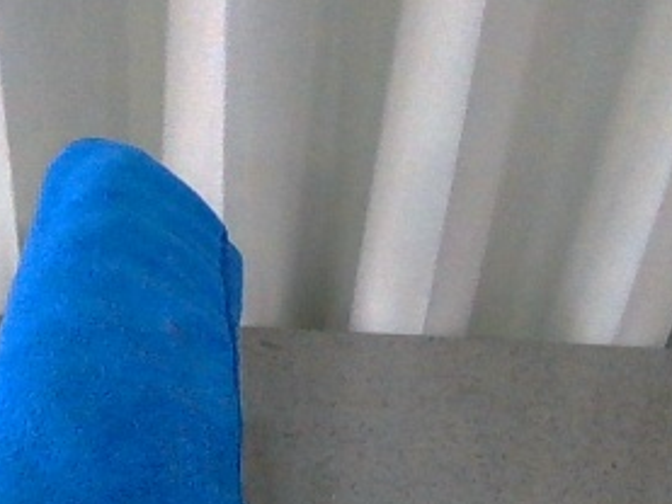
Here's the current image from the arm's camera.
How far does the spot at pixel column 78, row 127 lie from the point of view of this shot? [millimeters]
666 mm
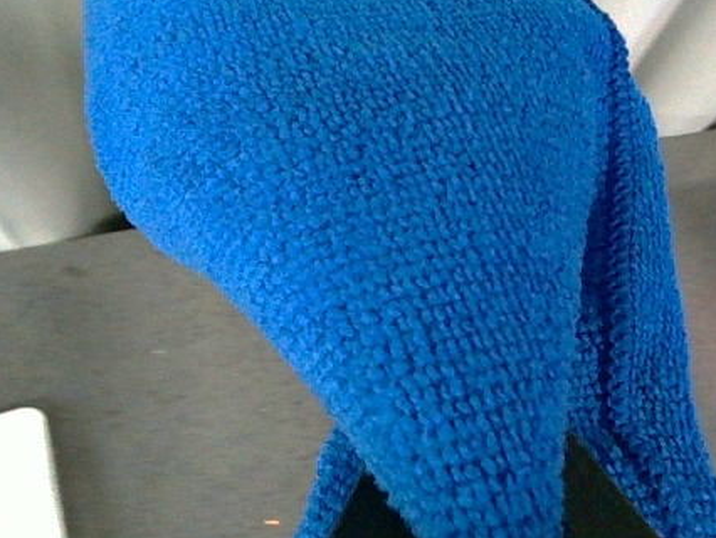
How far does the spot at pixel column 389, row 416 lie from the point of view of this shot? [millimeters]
68 mm
